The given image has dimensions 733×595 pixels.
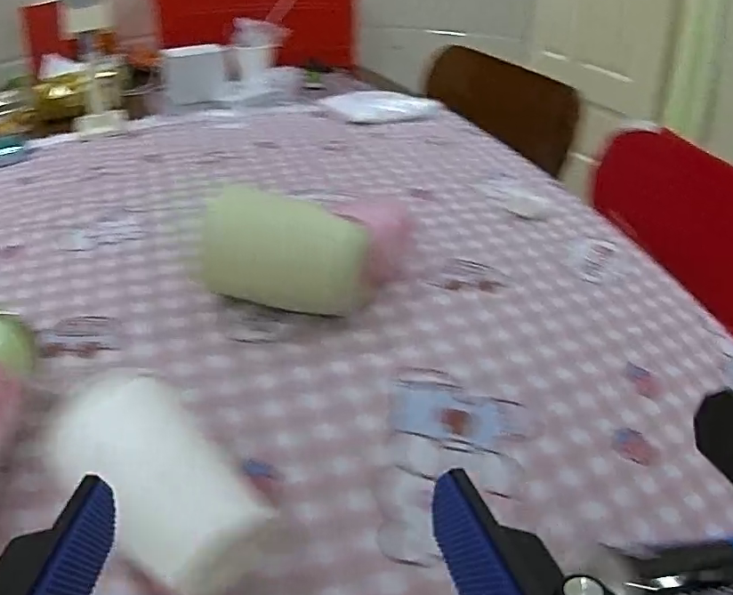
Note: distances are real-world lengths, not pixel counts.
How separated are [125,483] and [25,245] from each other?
13.89 inches

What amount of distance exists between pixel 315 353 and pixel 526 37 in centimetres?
145.0

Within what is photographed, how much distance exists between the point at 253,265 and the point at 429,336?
12.8cm

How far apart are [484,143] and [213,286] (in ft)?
1.66

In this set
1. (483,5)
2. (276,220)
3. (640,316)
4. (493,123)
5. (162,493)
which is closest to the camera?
(162,493)

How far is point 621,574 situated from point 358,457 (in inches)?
6.09

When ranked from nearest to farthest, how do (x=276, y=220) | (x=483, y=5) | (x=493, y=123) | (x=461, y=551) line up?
(x=461, y=551) → (x=276, y=220) → (x=493, y=123) → (x=483, y=5)

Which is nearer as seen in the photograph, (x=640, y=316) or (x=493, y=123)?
(x=640, y=316)

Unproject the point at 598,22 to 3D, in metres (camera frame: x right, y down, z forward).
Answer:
(1.025, -1.161, 1.979)

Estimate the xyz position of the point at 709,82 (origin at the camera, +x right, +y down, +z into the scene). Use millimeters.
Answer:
(1379, -849, 1728)

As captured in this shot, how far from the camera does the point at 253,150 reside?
647mm

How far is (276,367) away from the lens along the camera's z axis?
33.6 centimetres

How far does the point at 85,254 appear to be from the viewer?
428 millimetres

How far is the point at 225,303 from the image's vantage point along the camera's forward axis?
0.39 m

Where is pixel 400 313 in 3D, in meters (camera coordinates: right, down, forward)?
(0.025, 0.011, 0.395)

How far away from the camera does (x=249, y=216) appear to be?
34.7 cm

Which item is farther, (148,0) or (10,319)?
(148,0)

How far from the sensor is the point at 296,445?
11.32 inches

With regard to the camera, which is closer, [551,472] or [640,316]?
[551,472]

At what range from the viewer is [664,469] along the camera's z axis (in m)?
0.29

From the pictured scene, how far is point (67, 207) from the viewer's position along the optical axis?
0.50 meters

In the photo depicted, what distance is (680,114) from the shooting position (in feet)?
6.11

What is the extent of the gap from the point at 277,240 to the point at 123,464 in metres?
0.19
